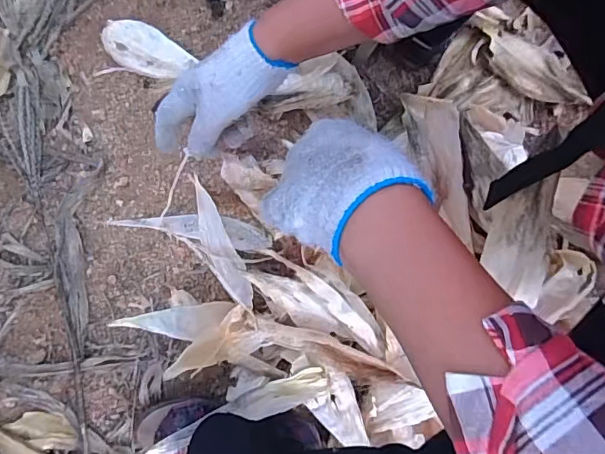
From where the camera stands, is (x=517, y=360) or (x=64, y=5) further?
(x=64, y=5)

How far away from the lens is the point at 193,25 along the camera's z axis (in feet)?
2.40

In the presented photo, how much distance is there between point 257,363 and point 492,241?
335mm

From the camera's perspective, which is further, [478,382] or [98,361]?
[98,361]

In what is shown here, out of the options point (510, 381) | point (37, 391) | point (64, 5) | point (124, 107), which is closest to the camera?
point (510, 381)

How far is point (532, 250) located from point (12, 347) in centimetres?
67.6

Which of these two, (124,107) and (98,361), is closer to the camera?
(98,361)

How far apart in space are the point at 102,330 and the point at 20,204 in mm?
236

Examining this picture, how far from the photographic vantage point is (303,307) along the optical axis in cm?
65.2

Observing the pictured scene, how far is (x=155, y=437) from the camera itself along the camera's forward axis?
579mm

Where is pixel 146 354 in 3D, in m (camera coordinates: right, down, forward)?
(-0.211, 0.172, 0.624)

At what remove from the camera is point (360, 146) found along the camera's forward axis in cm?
30.9

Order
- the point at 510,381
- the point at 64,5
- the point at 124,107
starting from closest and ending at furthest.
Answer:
the point at 510,381
the point at 124,107
the point at 64,5

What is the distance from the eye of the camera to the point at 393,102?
2.527 feet

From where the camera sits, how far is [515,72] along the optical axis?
0.80m

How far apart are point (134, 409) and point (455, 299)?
525mm

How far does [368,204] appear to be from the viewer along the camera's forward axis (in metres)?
0.27

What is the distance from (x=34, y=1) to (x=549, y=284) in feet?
3.00

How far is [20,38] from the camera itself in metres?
0.76

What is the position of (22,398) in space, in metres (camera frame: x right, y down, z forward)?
(-0.367, 0.226, 0.587)

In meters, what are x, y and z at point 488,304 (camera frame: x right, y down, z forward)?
(0.084, 0.036, 0.238)

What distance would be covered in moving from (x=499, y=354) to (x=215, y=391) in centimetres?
48.5

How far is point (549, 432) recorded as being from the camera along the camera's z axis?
209 millimetres
